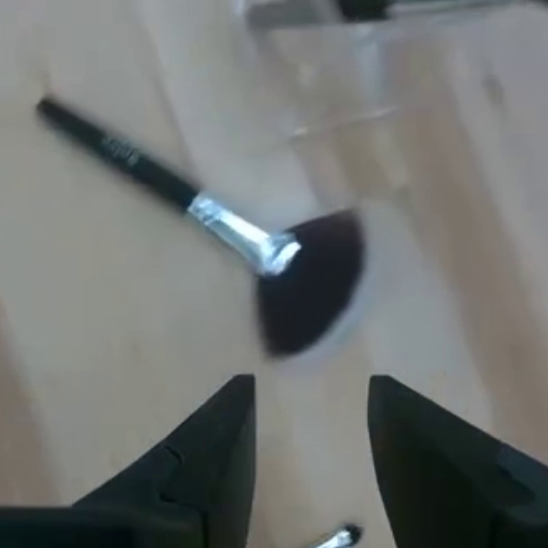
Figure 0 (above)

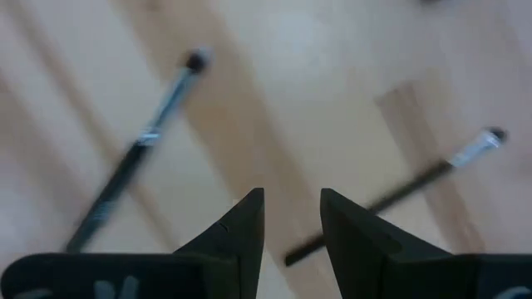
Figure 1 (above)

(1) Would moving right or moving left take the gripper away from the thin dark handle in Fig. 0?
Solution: Right.
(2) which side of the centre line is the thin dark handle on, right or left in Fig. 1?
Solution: Right.
